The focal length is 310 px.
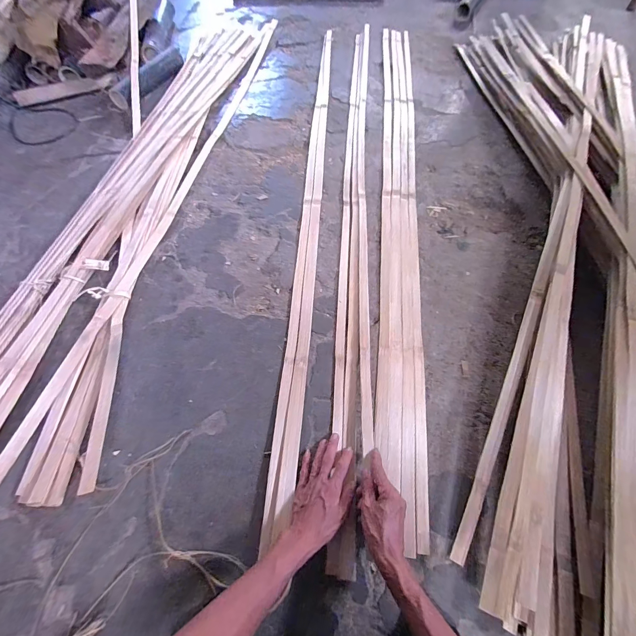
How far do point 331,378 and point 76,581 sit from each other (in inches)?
20.81

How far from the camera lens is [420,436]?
58.3cm

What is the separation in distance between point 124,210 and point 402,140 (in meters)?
0.876

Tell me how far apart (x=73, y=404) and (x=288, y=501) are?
0.459 metres

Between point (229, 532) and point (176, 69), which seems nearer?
point (229, 532)

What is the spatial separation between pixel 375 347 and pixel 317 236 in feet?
1.158

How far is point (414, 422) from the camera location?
0.596m

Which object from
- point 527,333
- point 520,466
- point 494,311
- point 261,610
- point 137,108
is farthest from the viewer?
point 137,108

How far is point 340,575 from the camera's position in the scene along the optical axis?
485 millimetres

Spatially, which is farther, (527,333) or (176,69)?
(176,69)

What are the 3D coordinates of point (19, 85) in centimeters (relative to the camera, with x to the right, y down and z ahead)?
(-108.9, -84.9, 113.1)

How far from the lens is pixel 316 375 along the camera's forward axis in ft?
2.130

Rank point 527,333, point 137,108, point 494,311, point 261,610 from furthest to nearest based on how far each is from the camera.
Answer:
point 137,108 → point 494,311 → point 527,333 → point 261,610

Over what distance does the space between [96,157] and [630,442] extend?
1511mm

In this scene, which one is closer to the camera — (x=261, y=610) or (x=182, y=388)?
(x=261, y=610)

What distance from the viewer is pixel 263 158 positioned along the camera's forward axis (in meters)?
1.012

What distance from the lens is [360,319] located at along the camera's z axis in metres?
0.698

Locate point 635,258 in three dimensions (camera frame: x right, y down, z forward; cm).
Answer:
(63.9, -12.0, 62.5)

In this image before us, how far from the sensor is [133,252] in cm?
80.6

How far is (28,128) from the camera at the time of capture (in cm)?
109.2

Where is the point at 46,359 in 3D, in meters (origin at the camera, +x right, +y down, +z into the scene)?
(-0.592, 0.091, 0.678)

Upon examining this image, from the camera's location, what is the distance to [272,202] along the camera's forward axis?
909 mm

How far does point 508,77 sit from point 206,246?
1.189 meters
